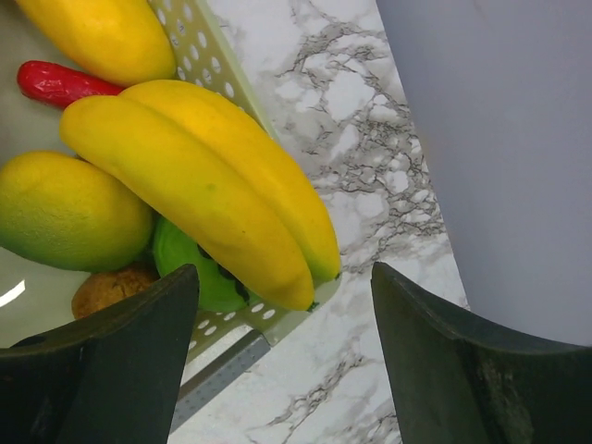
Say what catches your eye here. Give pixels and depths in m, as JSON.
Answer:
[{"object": "basket", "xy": [212, 55], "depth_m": 0.197}]

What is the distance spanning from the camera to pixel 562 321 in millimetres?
360

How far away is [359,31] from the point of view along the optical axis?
1.112 feet

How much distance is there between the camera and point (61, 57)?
0.219 meters

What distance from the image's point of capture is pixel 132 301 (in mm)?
103

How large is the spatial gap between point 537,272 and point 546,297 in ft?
0.093

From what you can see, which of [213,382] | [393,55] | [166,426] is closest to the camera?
[166,426]

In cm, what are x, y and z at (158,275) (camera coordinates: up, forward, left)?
(-3.0, 21.5, 8.3)

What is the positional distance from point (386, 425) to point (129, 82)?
356 mm

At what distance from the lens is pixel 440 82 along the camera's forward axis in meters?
0.360

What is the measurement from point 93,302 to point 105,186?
69mm

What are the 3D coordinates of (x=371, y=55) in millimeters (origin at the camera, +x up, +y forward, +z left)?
(162, 346, -70)

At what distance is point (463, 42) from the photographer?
32.6 centimetres

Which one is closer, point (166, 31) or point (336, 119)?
point (166, 31)

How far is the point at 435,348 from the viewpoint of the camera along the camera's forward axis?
0.080 m

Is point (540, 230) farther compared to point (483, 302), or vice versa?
point (483, 302)

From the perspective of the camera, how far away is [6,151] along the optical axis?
0.211 metres

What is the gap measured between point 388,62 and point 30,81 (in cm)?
29.6
